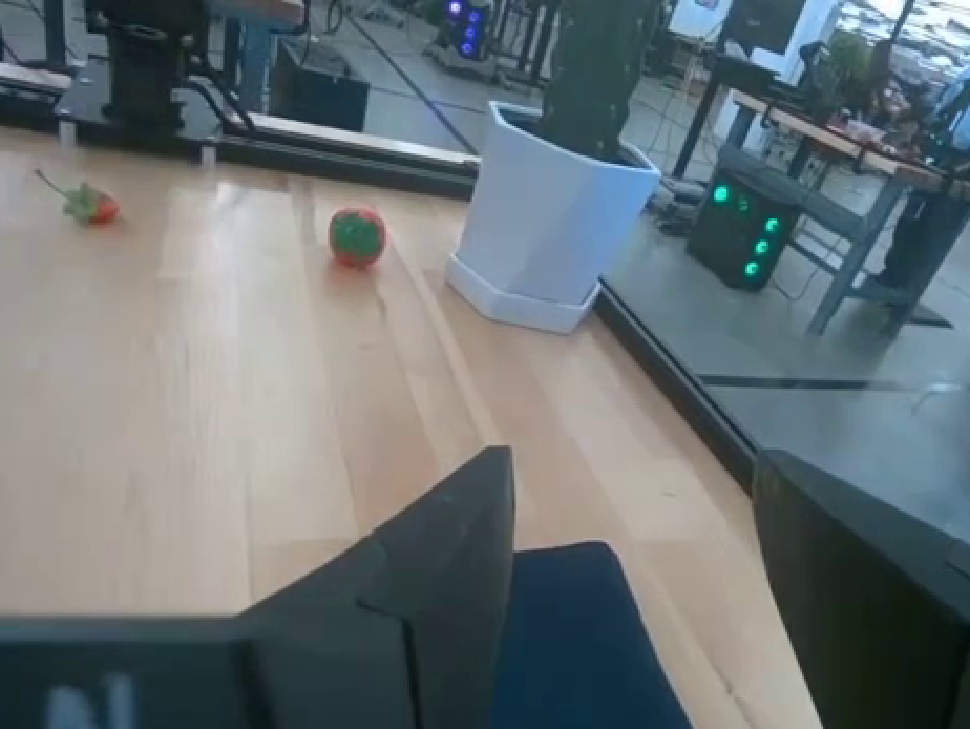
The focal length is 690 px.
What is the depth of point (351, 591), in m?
0.065
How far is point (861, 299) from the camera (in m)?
3.397
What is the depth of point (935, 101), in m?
3.103
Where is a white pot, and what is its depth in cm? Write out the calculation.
Pixel: (555, 206)
Opposite edges: (526, 325), (571, 152)
Size in pixels = √((571 − 526)² + (325 − 152)²) = 179 px
Real size ≈ 13.7 cm
Distance from the camera = focal length × real size ÷ size in pixels = 690 × 13.7 ÷ 179 = 52.8 cm
